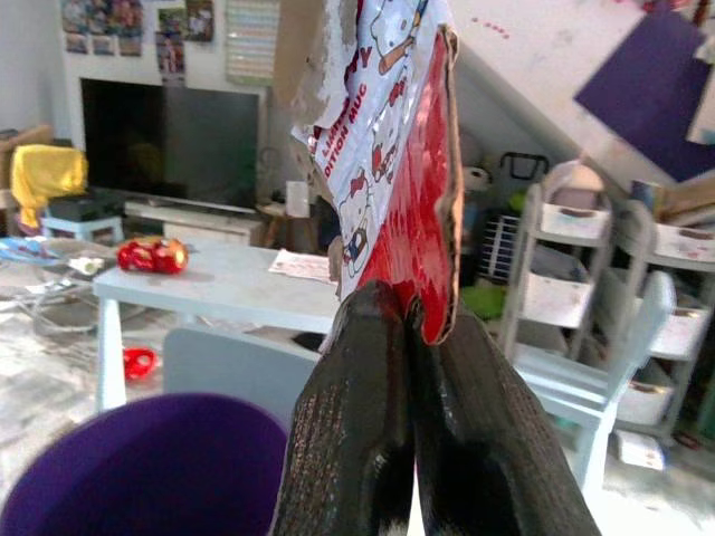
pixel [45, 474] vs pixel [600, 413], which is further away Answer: pixel [600, 413]
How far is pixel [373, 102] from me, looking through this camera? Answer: 0.142 meters
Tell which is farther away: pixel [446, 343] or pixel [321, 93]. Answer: pixel [321, 93]
